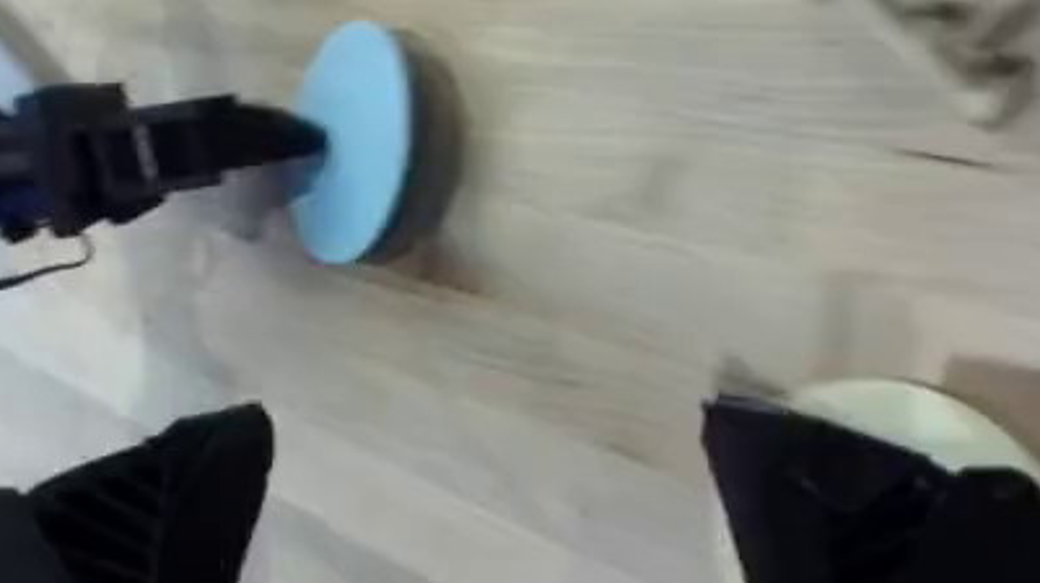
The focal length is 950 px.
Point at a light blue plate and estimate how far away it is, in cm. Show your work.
Position in the image: (356, 81)
Endpoints: (350, 260), (356, 22)
Span in pixels = √((356 - 350)² + (260 - 22)²) = 238 px
Actual span ≈ 11.4 cm
Distance = focal length × actual span / span in pixels = 950 × 11.4 / 238 = 45.5 cm
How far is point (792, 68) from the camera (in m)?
0.347
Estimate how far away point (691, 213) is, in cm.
37.0
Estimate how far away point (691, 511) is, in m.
0.370
